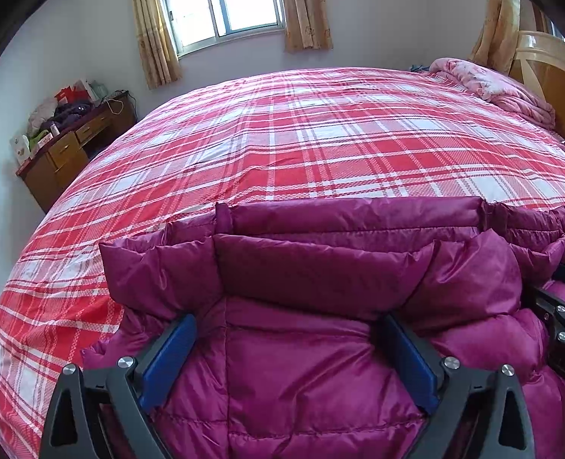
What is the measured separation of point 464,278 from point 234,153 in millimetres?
275

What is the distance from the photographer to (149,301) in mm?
95

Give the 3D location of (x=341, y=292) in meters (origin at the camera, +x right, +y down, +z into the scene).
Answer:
(0.024, 0.025, 0.090)

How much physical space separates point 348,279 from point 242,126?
0.340m

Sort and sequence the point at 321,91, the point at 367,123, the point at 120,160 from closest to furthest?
the point at 367,123, the point at 120,160, the point at 321,91

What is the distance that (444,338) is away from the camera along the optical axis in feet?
0.250

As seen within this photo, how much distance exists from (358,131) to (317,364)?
296 mm

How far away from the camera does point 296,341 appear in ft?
0.287

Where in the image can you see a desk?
(77,146)

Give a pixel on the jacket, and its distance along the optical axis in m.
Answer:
[303,365], 0.079 m

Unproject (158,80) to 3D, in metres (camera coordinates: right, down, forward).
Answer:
(-1.081, -1.334, 1.521)

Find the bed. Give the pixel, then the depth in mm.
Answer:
[322, 139], 279 mm

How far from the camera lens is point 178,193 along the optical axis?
0.786 feet

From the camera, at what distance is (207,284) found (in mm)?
99

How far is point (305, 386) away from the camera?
73 mm

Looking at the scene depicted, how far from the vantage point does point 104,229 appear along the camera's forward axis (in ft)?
0.754

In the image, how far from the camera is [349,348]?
0.083 metres

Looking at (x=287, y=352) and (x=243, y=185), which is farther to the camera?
(x=243, y=185)

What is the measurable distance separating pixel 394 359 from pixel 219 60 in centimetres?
219.9

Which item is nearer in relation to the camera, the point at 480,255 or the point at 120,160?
the point at 480,255
